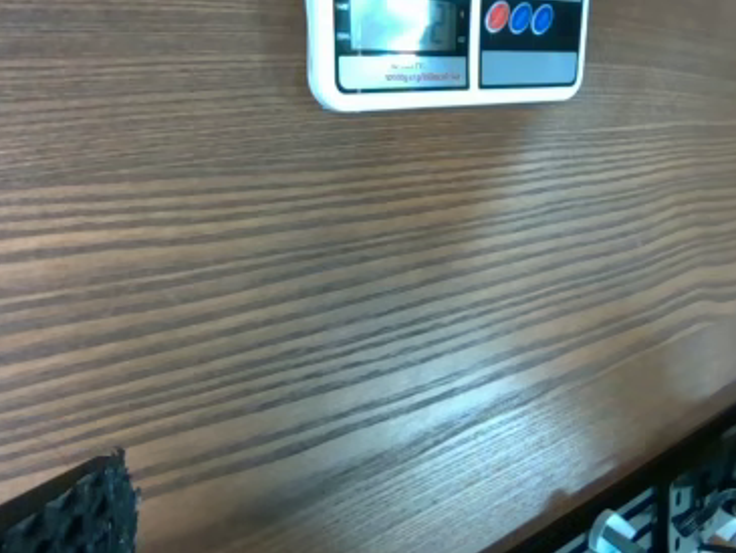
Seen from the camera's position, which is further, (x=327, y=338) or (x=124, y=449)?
(x=327, y=338)

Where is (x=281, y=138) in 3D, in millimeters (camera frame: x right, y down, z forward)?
(-33, -53, 258)

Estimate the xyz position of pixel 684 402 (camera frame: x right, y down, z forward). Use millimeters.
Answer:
(230, 92, 452)

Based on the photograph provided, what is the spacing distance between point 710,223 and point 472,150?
23.1 centimetres

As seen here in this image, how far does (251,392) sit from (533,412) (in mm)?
170

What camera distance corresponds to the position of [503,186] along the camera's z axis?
1.064 feet

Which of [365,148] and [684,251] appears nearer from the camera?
[365,148]

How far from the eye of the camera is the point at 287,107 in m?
0.257

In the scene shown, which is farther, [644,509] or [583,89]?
[644,509]

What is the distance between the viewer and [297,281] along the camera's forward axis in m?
0.271

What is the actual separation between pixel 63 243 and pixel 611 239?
0.288 metres

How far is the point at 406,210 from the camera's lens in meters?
0.294

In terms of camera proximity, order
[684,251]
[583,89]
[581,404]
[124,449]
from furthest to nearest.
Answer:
[684,251] > [581,404] > [583,89] > [124,449]

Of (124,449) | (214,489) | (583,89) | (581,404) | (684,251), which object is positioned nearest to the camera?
(124,449)

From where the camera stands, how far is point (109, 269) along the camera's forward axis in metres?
0.234

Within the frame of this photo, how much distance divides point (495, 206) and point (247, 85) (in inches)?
5.35

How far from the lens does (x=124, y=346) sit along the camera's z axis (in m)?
0.240

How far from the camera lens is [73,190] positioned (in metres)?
0.224

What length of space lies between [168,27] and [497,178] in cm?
16.4

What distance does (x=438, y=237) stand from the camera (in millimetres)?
307

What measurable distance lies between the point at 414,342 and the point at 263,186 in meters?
0.103

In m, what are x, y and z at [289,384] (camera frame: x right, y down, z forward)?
(-0.031, 0.044, 0.276)

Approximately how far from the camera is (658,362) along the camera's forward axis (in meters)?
0.424
